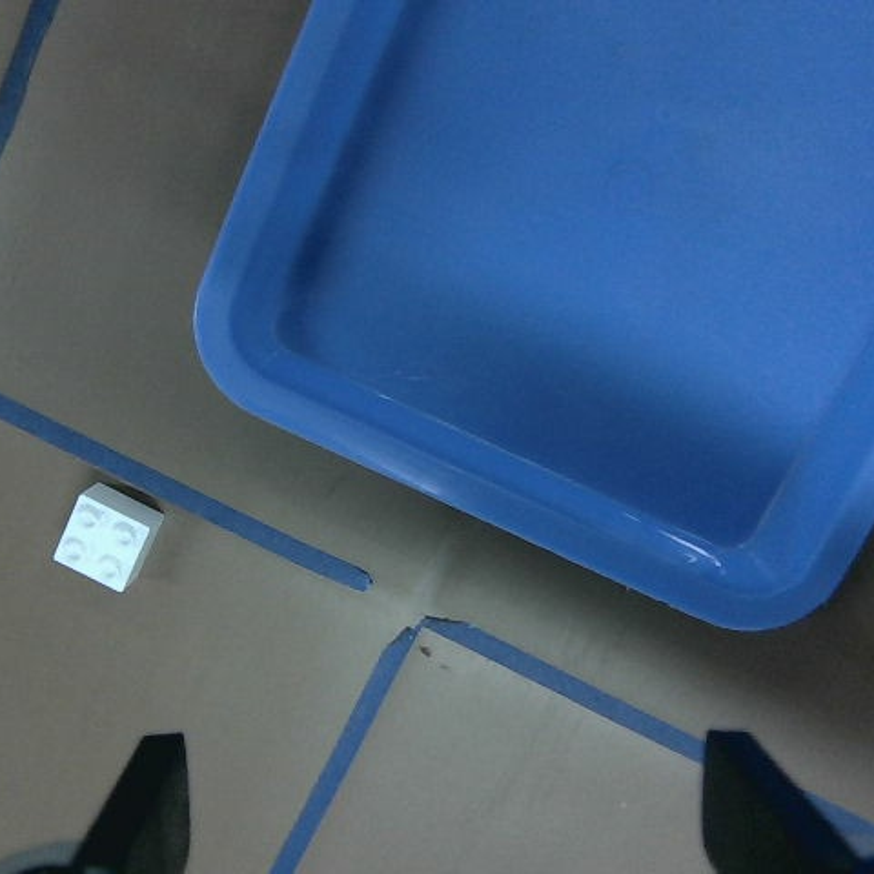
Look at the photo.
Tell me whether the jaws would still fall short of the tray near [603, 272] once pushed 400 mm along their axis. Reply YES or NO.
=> NO
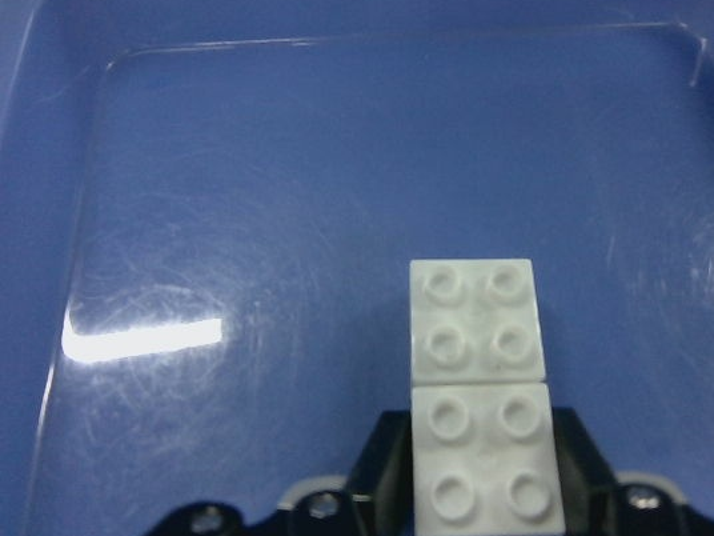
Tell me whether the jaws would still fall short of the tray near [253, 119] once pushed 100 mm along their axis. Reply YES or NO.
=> NO
